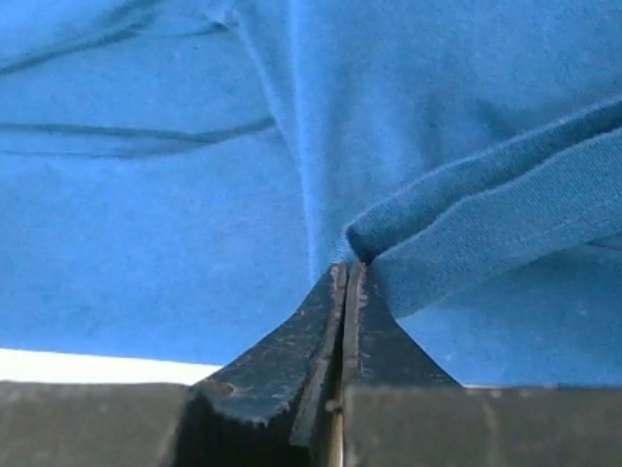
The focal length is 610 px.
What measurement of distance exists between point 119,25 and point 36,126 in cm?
6.6

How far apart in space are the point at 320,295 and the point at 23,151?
18.5cm

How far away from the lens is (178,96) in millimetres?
216

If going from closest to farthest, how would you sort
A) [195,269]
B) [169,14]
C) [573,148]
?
[573,148], [169,14], [195,269]

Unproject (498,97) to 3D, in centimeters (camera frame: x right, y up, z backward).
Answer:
(5.1, 3.7, -15.9)

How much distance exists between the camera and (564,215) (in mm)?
145

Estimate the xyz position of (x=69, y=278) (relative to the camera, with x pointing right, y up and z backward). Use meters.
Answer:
(-0.100, -0.019, -0.264)

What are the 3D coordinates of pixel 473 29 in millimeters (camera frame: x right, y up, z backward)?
(44, 55, -158)

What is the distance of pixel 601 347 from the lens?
16.3cm

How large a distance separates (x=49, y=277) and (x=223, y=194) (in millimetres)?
101

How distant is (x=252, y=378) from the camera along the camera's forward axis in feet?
0.27

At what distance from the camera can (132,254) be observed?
245mm

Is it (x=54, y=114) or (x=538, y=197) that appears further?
(x=54, y=114)

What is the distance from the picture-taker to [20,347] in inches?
11.40

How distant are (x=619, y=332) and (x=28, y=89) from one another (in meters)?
0.23

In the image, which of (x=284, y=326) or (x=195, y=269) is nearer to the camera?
(x=284, y=326)

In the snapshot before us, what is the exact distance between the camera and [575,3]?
14.7 cm

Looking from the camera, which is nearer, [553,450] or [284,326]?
[553,450]

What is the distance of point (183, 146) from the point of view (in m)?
0.22

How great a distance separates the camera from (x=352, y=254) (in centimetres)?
16.2

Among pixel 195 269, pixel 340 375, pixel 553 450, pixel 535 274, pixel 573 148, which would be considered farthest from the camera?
pixel 195 269

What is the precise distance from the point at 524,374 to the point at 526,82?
84 millimetres

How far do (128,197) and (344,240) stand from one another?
0.355ft
